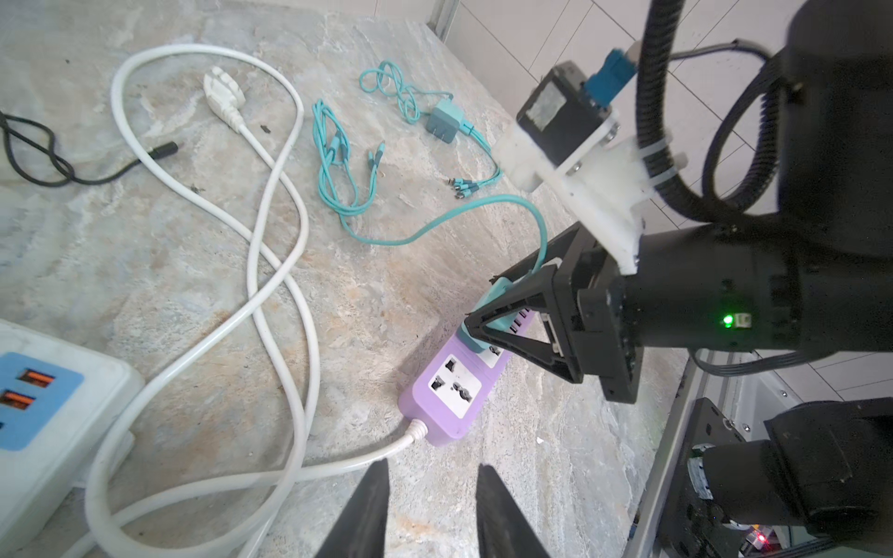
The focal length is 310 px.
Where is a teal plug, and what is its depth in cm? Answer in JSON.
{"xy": [500, 324], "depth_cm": 21.8}
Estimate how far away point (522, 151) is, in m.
0.15
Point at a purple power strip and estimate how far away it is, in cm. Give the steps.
Position in the image: (444, 398)
Endpoints: (429, 363), (481, 407)
Size in the image = sqrt((481 - 429)^2 + (407 - 363)^2) = 68 px
Physical size: about 4.9 cm
Depth = focal length * physical size / size in the image = 310 * 4.9 / 68 = 22.3 cm
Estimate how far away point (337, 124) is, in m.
0.33
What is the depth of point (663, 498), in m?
0.30
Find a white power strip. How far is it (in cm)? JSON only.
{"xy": [66, 388], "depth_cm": 14.9}
